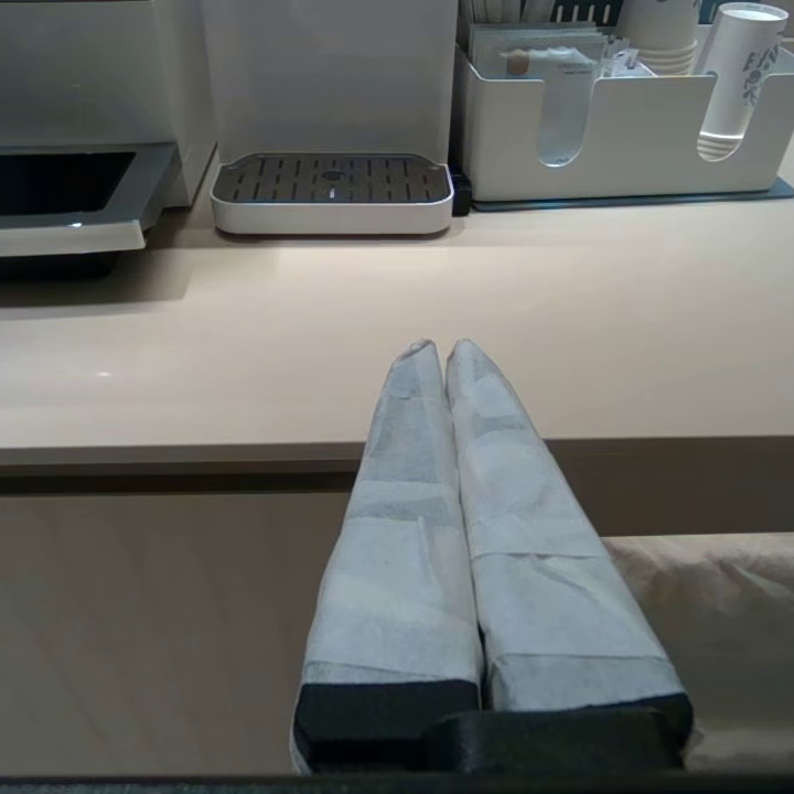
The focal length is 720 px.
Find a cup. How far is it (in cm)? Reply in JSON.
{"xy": [740, 53], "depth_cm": 55.5}
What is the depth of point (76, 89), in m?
0.514
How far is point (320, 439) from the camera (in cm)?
39.6
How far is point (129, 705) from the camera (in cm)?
58.9
